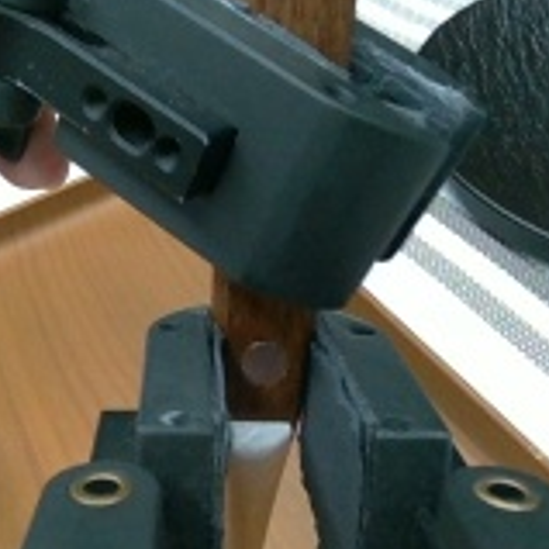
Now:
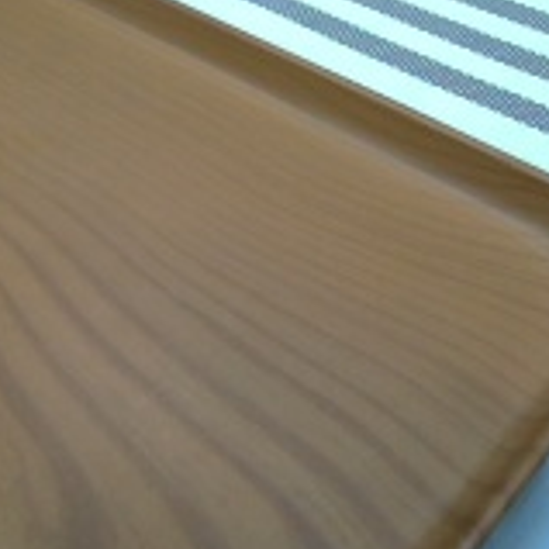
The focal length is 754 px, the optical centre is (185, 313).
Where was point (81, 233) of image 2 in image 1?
out of view
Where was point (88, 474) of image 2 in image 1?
out of view
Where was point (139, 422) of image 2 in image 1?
out of view
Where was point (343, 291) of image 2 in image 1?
out of view
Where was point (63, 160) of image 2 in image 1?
out of view
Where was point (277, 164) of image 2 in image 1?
out of view
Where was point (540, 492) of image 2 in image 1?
out of view
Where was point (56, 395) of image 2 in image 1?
out of view
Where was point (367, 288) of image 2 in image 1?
out of view
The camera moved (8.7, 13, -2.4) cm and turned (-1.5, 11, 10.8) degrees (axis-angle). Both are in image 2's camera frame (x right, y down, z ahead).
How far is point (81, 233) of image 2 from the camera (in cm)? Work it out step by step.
In image 1: out of view, so can't triangulate
Estimated depth ≈ 18.7 cm
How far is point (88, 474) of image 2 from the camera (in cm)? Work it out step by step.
In image 1: out of view, so can't triangulate
Estimated depth ≈ 14.6 cm
